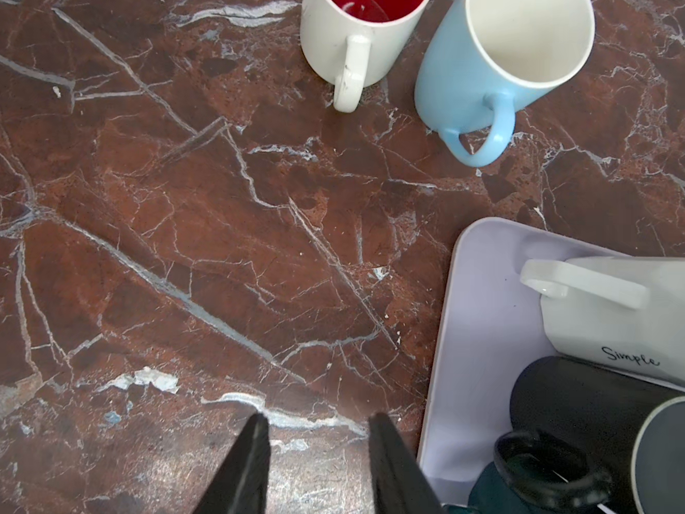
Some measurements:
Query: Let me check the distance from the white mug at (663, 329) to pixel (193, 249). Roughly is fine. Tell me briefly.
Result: Estimated: 31cm.
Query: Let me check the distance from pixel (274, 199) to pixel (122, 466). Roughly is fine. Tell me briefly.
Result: Estimated: 21cm.
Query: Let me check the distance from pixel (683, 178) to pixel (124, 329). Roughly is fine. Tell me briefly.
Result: Estimated: 51cm.
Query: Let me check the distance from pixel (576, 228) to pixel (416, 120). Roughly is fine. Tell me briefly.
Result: Estimated: 17cm.
